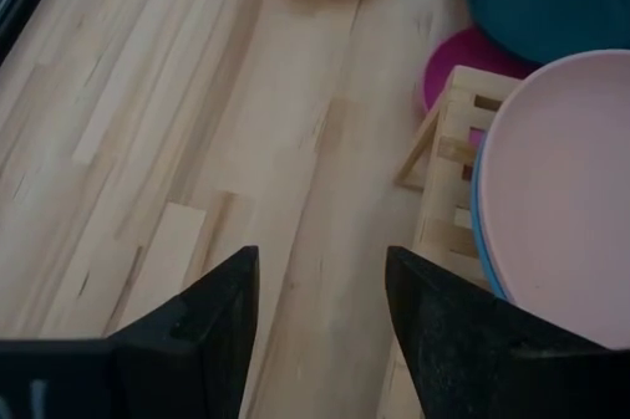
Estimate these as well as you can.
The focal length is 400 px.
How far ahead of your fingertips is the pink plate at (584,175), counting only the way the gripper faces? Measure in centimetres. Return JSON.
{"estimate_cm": 11}

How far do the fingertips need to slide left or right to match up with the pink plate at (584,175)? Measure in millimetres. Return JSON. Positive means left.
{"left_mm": -144}

